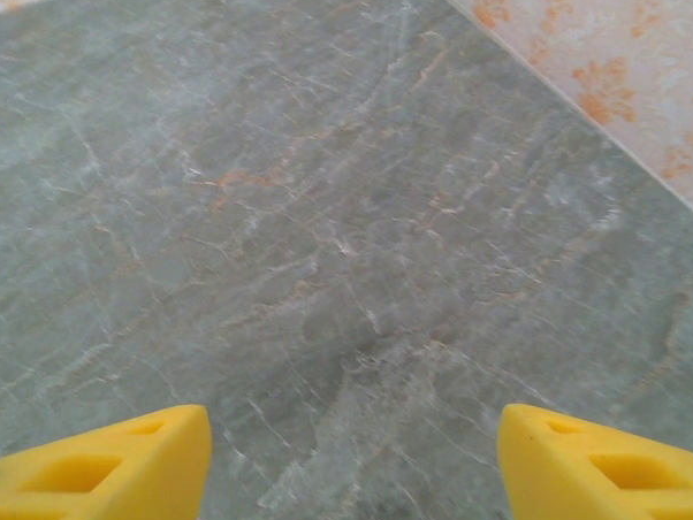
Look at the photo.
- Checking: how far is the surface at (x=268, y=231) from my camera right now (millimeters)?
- 233 mm
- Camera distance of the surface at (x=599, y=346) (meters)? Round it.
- 0.19 m
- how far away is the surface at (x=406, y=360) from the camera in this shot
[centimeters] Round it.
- 19 cm
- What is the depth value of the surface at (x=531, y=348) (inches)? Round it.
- 8 in
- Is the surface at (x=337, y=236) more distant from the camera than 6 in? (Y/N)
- Y
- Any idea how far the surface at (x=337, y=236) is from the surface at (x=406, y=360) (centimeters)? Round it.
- 7 cm
